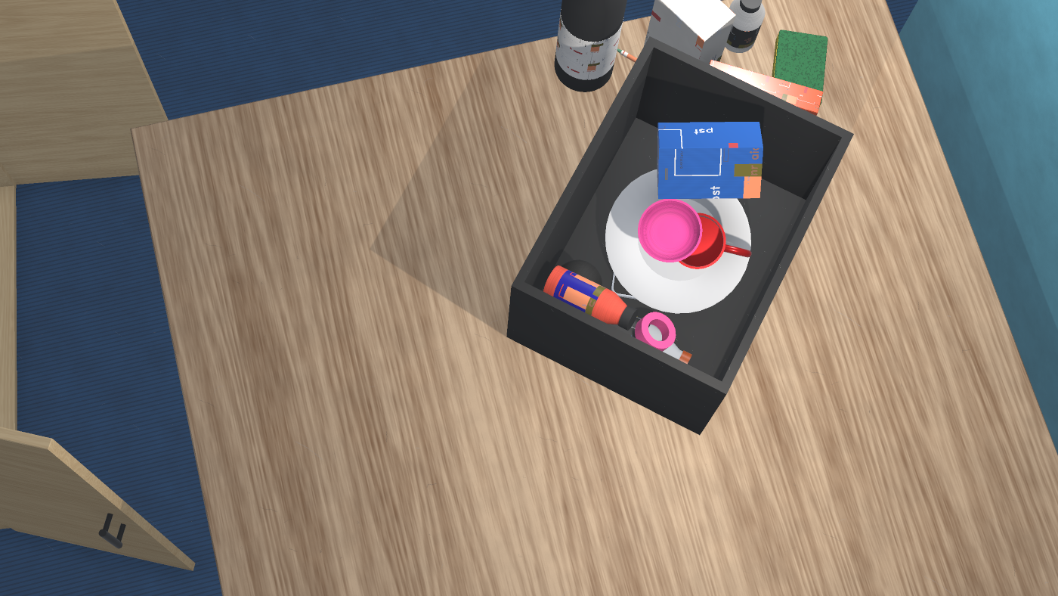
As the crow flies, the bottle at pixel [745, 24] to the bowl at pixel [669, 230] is 38 centimeters.
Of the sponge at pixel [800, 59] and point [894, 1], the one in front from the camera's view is the sponge at pixel [800, 59].
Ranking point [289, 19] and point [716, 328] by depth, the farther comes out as point [289, 19].
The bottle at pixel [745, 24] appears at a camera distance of 216 centimeters.
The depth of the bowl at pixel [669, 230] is 197 centimeters.
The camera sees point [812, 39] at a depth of 221 centimeters.
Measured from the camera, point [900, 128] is 221 centimeters away.
